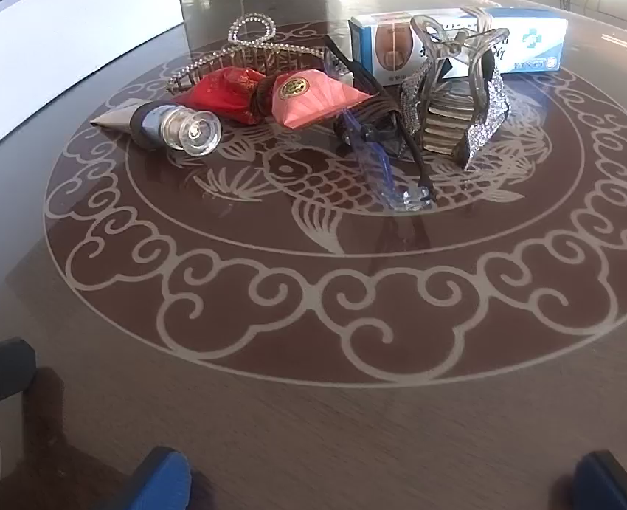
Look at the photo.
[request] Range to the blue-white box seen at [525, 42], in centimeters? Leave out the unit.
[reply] 23.1
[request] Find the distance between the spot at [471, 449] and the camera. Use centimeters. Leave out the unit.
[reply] 10.1
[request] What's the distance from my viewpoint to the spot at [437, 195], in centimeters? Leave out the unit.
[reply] 17.0
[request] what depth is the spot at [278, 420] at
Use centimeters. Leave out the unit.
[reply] 11.3
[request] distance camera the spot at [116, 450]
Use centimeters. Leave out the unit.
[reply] 11.1
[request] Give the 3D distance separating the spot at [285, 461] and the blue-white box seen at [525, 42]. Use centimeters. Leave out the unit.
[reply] 25.9
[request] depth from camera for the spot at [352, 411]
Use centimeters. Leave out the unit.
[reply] 11.3
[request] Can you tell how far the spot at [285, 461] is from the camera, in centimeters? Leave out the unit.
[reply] 10.5
